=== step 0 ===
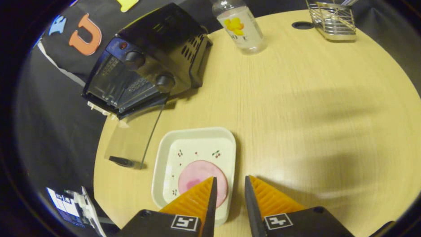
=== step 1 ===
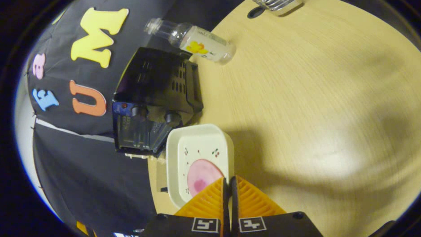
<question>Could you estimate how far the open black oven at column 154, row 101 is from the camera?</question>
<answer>25.3 cm</answer>
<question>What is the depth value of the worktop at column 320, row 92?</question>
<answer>12.2 cm</answer>
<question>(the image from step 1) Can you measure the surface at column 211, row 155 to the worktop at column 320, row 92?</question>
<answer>16.0 cm</answer>
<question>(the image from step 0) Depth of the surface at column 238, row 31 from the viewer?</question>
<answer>20.1 cm</answer>
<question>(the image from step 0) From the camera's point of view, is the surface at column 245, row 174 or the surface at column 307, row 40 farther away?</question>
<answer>the surface at column 307, row 40</answer>
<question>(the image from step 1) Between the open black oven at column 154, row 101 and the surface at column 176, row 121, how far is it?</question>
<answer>6.5 cm</answer>
